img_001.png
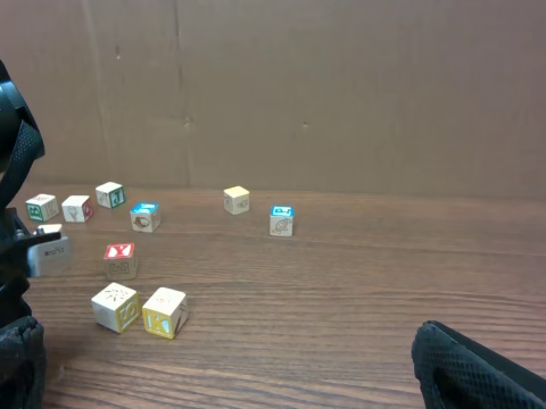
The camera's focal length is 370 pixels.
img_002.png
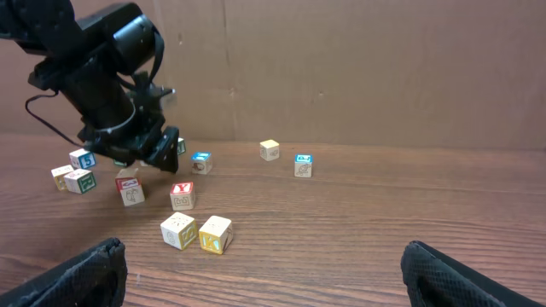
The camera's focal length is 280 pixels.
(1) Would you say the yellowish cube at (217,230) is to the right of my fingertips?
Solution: No.
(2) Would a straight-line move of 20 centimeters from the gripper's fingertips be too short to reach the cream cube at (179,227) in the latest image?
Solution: Yes.
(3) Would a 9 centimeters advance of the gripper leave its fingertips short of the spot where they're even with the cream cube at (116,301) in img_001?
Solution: Yes.
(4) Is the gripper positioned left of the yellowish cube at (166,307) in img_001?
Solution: No.
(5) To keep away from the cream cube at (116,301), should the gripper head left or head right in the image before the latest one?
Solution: Right.
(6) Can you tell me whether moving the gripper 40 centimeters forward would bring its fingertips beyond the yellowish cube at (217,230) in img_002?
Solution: Yes.
